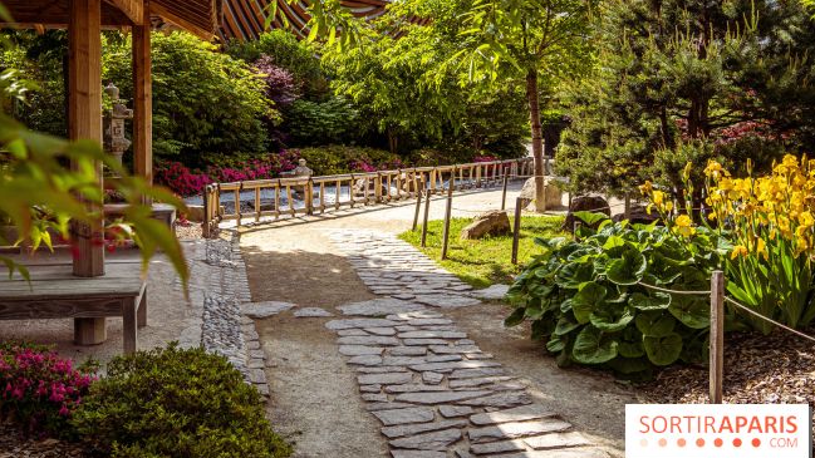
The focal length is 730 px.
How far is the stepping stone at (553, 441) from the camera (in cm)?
423.8
